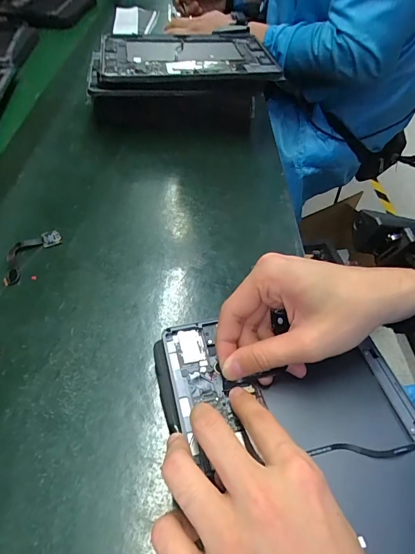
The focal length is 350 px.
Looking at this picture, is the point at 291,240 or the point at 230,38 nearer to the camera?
the point at 291,240

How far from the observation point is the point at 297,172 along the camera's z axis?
80.8 centimetres

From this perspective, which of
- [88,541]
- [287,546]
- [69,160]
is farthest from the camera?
[69,160]

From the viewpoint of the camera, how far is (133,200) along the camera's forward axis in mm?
449

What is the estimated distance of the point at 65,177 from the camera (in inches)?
18.47

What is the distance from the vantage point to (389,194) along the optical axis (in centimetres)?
156.7

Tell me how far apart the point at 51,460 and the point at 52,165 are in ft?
1.244

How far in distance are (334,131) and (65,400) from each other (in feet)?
2.525

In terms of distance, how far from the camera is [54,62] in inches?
32.59

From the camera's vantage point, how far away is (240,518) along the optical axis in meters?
0.159

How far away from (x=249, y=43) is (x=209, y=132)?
0.676 ft

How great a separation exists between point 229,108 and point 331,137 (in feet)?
1.129

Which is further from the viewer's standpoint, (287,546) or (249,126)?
(249,126)

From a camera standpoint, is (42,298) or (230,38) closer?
(42,298)

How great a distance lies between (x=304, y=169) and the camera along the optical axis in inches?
31.62

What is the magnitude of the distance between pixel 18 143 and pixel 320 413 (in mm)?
509

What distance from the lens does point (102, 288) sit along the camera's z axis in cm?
35.2

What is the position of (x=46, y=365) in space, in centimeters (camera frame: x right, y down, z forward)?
(-13.4, 7.3, 29.4)

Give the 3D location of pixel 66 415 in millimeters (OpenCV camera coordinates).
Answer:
(-107, 105, 270)

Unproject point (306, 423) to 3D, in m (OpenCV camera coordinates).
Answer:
(0.073, 0.108, 0.262)

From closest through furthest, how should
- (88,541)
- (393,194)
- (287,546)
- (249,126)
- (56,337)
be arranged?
(287,546) < (88,541) < (56,337) < (249,126) < (393,194)

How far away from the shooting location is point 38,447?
0.834 feet

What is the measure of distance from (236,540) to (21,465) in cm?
17.0
